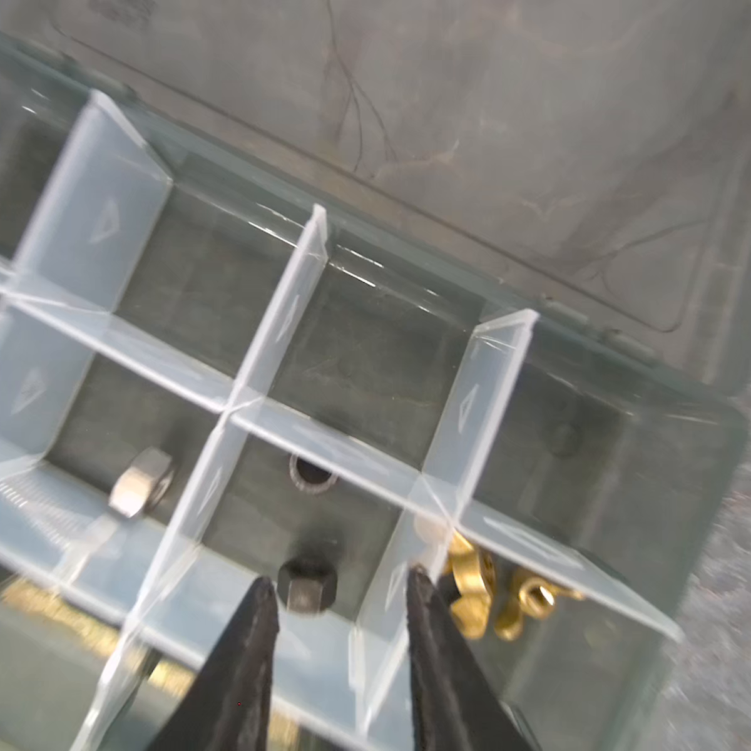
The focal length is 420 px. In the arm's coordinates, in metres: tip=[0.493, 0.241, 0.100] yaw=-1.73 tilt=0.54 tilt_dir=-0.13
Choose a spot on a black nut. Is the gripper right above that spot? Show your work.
Black nut: at (306, 584)
Spot straight below the gripper: (344, 515)
Error right in the image ≈ -0.014 m
Error up in the image ≈ -0.019 m
Image right, in the arm's axes = (cos(yaw), sin(yaw)) = (cos(-1.73), sin(-1.73)) = (-0.159, -0.987)
Image up, in the arm's axes = (-sin(yaw), cos(yaw)) = (0.987, -0.159)
Move = error right * image right + error up * image up = -0.014 * (-0.159, -0.987) + (-0.019) * (0.987, -0.159) = (-0.017, 0.017) m
Goal = tip + move = (0.493, 0.241) + (-0.017, 0.017) = (0.476, 0.258) m
Distance to move = sqrt((-0.017)^2 + 0.017^2) = 0.024 m
Lined up (within 0.02 m)? 0.024 >= 0.02, so no
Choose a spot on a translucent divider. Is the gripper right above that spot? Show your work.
Translucent divider: at (475, 402)
Spot straight below the gripper: (344, 515)
Error right in the image ≈ 0.042 m
Error up in the image ≈ 0.044 m
Image right, in the arm's axes = (cos(yaw), sin(yaw)) = (cos(-1.73), sin(-1.73)) = (-0.159, -0.987)
Image up, in the arm's axes = (-sin(yaw), cos(yaw)) = (0.987, -0.159)
Move = error right * image right + error up * image up = 0.042 * (-0.159, -0.987) + 0.044 * (0.987, -0.159) = (0.037, -0.048) m
Goal = tip + move = (0.493, 0.241) + (0.037, -0.048) = (0.530, 0.193) m
Distance to move = sqrt(0.037^2 + (-0.048)^2) = 0.061 m
Lined up (within 0.02 m)? 0.061 >= 0.02, so no
